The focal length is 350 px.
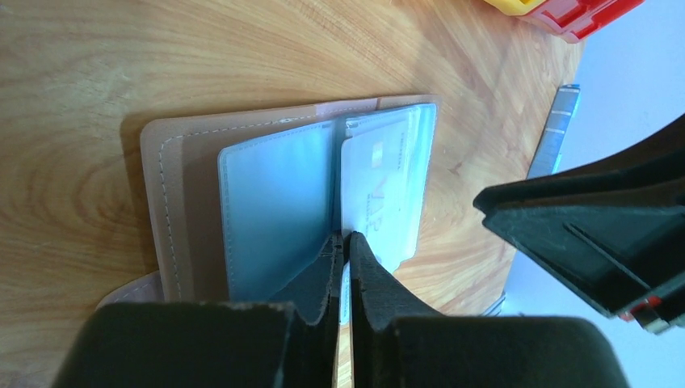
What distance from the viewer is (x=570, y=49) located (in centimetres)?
55.0

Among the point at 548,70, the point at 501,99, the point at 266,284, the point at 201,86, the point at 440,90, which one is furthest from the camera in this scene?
the point at 548,70

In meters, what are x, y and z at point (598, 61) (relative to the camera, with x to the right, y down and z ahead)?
(0.495, -0.271, 0.686)

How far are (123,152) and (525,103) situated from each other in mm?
422

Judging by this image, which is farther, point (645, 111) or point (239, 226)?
point (645, 111)

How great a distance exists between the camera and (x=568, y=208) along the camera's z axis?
0.525 feet

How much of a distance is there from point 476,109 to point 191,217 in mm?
241

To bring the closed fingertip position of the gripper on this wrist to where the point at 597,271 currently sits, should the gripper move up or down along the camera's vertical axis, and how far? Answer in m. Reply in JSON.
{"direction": "down", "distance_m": 0.020}

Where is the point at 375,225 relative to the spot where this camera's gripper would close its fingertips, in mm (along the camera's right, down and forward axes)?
(14, -4, 14)

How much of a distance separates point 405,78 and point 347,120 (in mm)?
60

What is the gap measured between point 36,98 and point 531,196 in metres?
0.192

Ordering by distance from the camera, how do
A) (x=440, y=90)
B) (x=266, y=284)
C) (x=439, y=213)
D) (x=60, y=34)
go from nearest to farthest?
(x=60, y=34), (x=266, y=284), (x=440, y=90), (x=439, y=213)

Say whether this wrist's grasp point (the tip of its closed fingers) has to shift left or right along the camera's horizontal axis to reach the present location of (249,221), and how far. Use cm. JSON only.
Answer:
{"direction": "left", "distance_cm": 2.9}

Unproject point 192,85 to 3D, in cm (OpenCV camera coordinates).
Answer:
(-4.1, -2.9, 9.1)

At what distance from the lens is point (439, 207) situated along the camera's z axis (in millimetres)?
269

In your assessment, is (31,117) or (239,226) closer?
(31,117)

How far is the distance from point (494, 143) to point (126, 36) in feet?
1.083

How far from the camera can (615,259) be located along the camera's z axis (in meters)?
0.164

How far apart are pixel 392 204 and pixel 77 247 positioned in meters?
0.127

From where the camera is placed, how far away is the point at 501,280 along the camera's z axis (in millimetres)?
649

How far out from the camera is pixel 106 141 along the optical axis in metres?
0.079

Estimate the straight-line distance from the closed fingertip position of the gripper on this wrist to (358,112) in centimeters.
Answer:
5.4

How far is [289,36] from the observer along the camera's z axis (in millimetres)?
111

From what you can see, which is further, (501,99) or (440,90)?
(501,99)

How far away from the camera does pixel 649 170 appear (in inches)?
6.67

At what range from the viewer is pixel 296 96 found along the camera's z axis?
12.1 centimetres

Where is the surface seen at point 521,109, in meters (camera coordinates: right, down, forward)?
(0.194, -0.099, 0.390)
